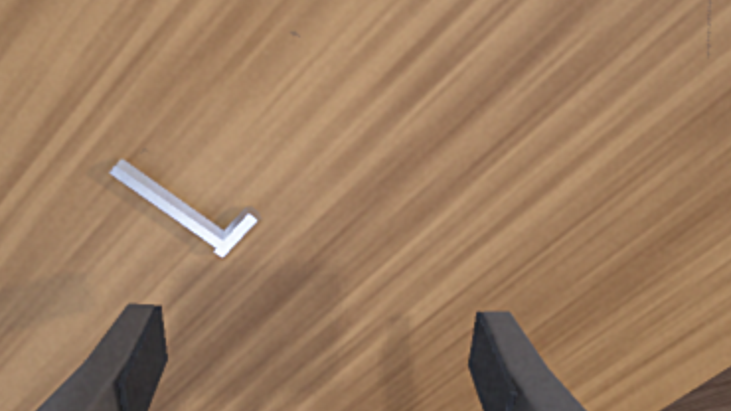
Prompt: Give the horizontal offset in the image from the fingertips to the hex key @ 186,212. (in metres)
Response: Left by 0.047 metres.

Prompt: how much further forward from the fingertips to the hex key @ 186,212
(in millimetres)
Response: About 63 millimetres.

